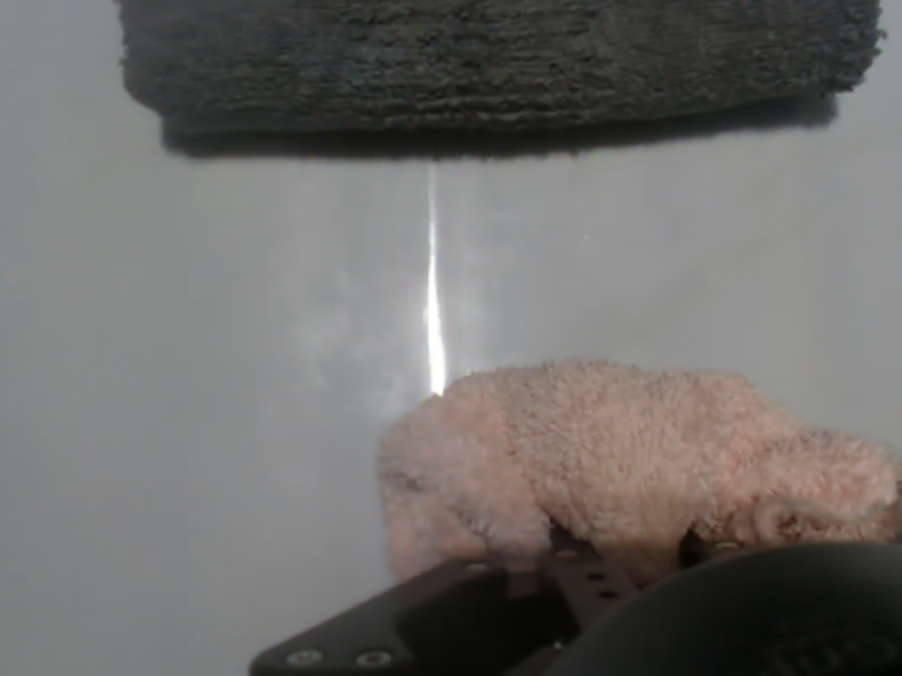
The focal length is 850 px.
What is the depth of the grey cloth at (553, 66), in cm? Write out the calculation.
Physical size: about 18.7 cm
Endpoints: (124, 66), (869, 66)
Size in the image = 869 - 124 = 745 px
Depth = focal length * physical size / size in the image = 850 * 18.7 / 745 = 21.3 cm
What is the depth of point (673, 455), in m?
0.15
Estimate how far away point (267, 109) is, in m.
0.21
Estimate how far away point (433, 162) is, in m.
0.24
